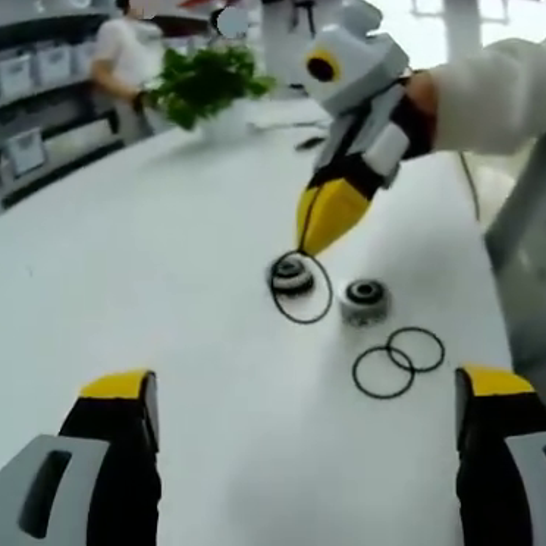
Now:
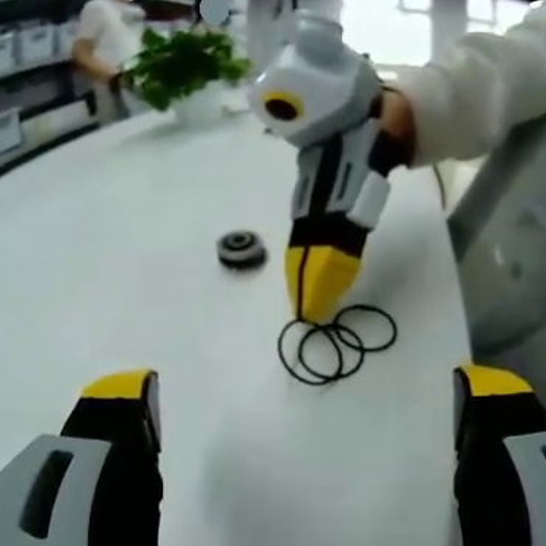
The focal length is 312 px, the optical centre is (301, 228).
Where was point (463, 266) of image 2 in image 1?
[502, 281]
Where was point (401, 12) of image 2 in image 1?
[414, 16]
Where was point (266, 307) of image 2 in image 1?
[316, 332]
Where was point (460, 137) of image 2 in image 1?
moved
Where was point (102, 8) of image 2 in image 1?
[117, 28]
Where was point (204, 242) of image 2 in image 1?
[247, 267]
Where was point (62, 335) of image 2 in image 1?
[109, 365]
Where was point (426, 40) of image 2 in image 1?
[441, 43]
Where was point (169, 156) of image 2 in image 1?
[200, 176]
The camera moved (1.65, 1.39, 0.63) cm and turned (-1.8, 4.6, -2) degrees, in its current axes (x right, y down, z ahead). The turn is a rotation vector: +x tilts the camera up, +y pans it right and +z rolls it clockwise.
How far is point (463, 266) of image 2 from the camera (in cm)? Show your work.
Same point in image 1: (502, 281)
Lens distortion: too large to triangulate
Depth by eye ~ 32.0 cm
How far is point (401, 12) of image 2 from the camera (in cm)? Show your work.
Same point in image 1: (414, 16)
Lens distortion: too large to triangulate
Depth by eye ~ 375.0 cm
